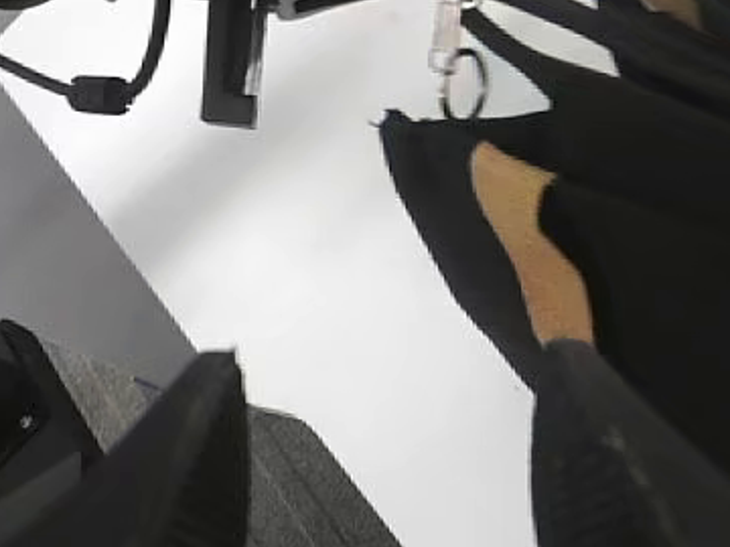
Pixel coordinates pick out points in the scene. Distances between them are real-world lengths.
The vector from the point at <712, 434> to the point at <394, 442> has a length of 8.5 inches.
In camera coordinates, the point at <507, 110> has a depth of 20.3 inches.
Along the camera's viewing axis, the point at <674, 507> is 3.3 inches out.
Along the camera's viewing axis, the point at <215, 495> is 4.0 inches out.
